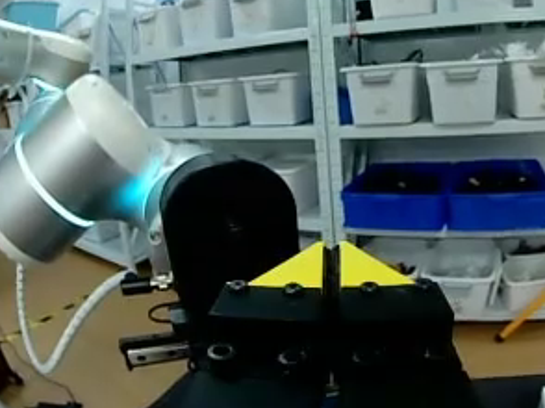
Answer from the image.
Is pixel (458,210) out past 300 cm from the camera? no
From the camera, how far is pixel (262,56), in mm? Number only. 2134
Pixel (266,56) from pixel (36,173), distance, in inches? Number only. 79.8
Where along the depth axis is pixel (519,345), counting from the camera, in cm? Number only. 136.0
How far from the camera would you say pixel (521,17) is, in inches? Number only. 42.1
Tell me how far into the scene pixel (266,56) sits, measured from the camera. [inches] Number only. 83.5
